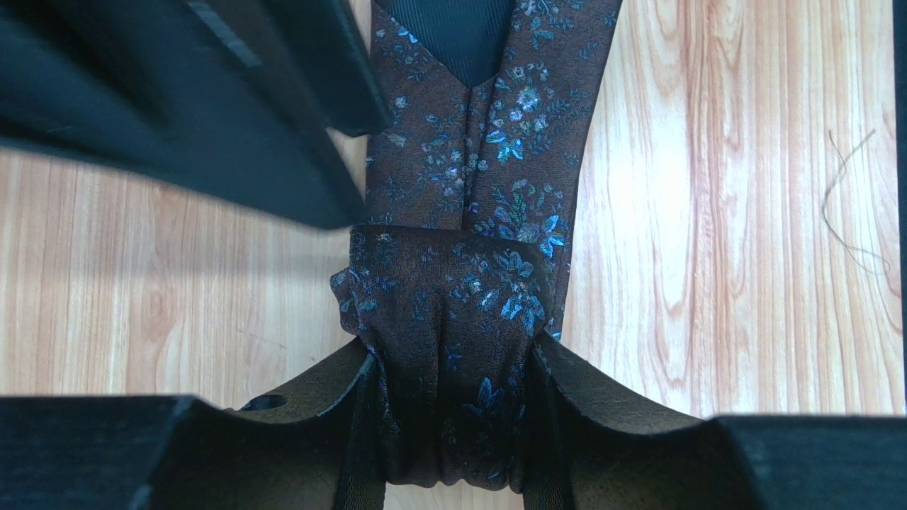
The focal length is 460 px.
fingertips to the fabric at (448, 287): 3.5 cm.
